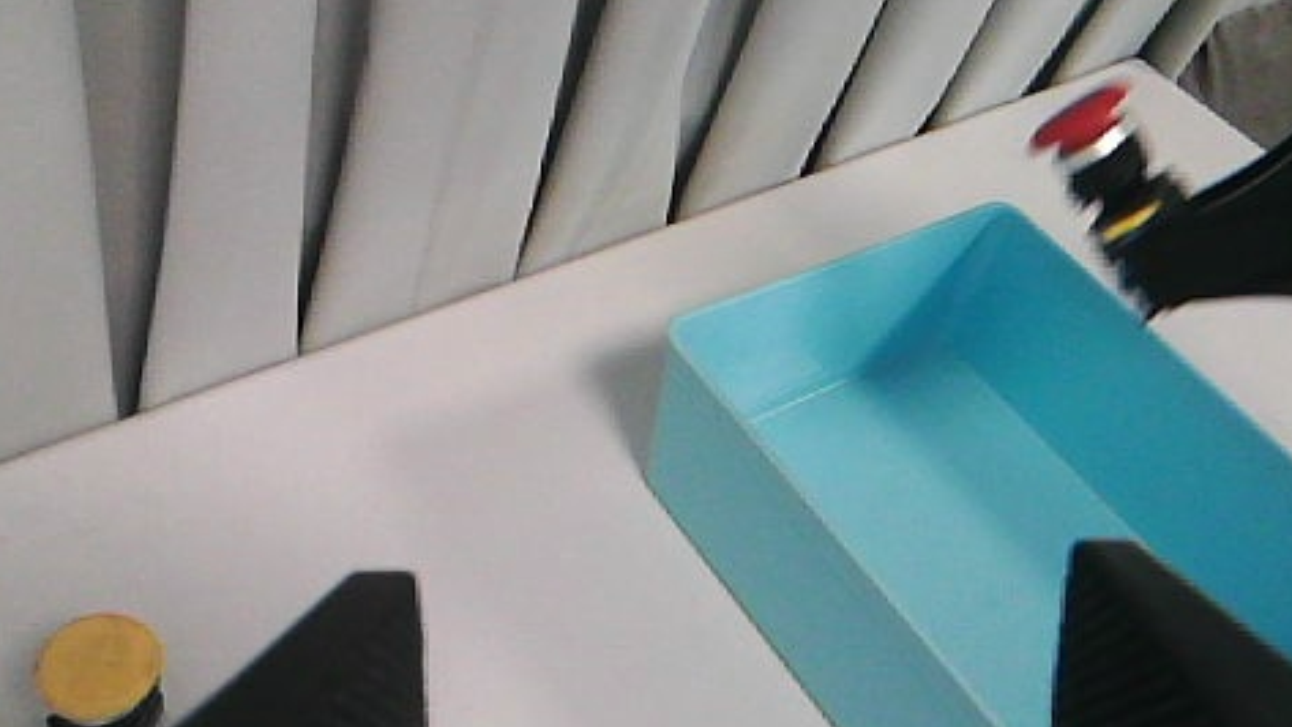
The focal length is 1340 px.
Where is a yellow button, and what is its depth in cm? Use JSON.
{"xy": [102, 662], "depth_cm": 44.0}
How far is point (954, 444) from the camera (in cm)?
72.1
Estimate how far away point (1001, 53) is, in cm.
92.7
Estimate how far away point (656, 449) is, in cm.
62.9
